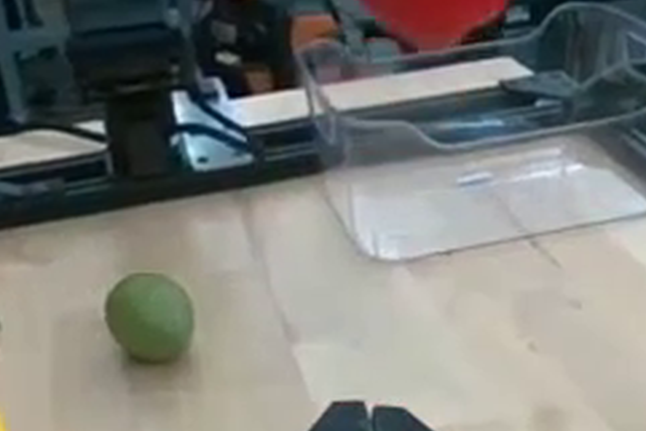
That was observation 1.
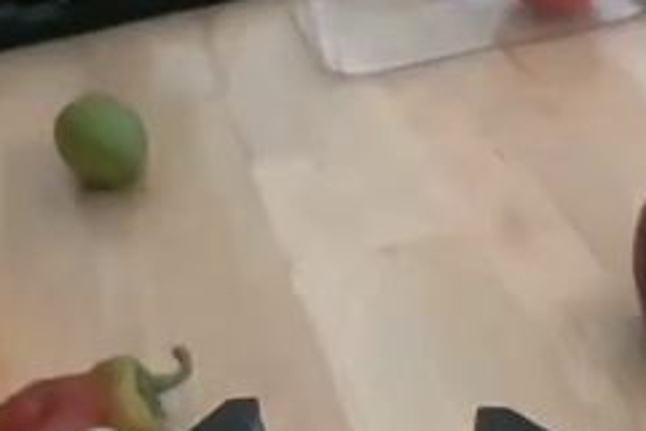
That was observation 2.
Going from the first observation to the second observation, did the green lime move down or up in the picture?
up
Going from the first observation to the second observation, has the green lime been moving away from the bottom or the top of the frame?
the bottom
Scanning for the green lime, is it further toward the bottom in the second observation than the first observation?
no
